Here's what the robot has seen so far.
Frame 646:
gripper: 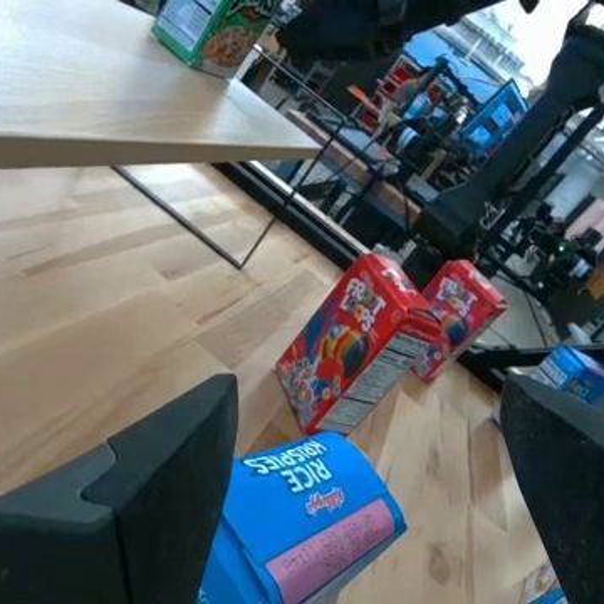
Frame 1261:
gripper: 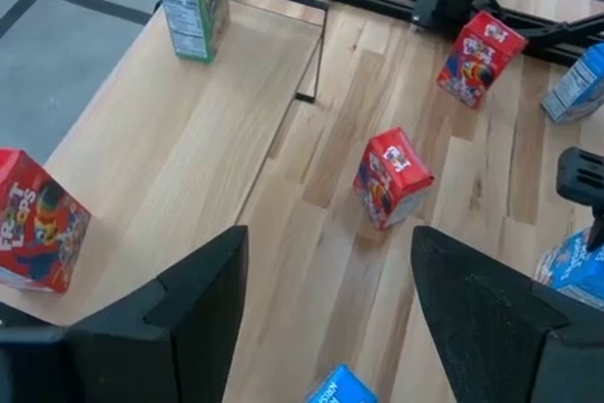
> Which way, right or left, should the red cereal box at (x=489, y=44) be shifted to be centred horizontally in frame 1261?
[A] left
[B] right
[A] left
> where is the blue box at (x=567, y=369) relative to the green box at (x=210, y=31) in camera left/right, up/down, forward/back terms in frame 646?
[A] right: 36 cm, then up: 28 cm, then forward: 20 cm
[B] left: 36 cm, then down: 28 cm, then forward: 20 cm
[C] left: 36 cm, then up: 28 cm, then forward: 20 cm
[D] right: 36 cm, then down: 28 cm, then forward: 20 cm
[D] right: 36 cm, then down: 28 cm, then forward: 20 cm
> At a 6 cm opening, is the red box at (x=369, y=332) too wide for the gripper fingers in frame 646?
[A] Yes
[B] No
[A] Yes
